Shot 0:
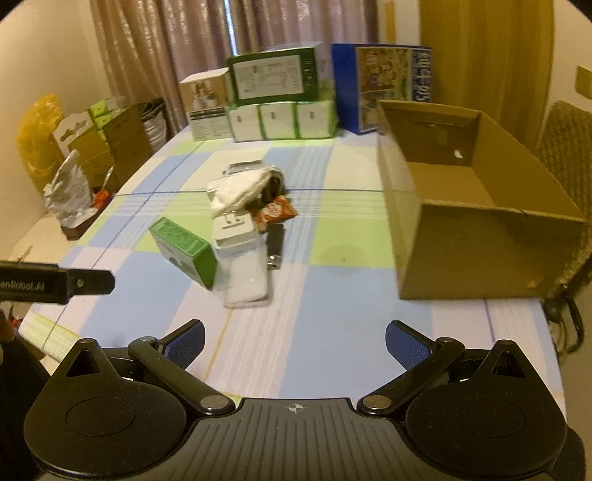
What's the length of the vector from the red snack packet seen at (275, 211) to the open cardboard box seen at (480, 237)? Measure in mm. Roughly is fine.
~284 millimeters
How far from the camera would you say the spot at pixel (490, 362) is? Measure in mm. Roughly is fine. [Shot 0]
~64 millimeters
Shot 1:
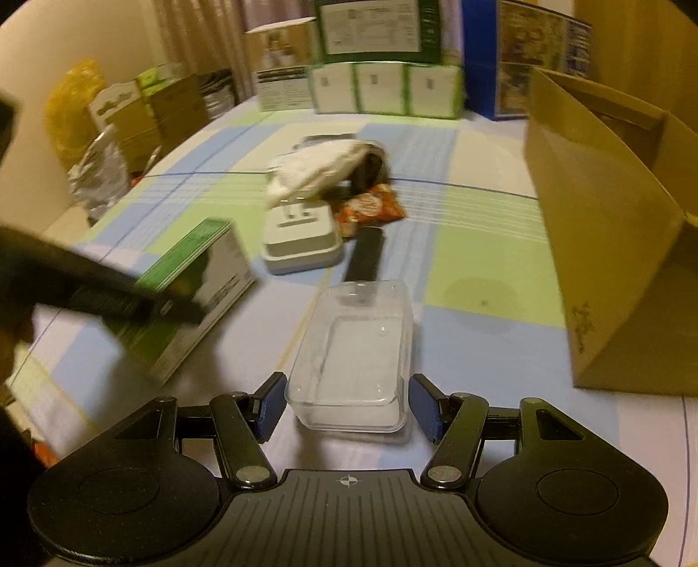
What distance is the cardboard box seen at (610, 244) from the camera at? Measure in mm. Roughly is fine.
~136 millimeters
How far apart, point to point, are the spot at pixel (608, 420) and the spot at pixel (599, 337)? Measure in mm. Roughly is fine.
~59 millimeters
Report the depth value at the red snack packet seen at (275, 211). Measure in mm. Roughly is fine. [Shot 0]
~410 millimeters
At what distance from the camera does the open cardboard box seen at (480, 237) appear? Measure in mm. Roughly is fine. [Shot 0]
~215 millimeters
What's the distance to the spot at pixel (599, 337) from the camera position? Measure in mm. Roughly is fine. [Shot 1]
~143 millimeters
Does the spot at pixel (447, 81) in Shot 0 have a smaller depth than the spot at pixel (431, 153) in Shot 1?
No
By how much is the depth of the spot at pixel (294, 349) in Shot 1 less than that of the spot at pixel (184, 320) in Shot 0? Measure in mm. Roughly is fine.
94 millimeters
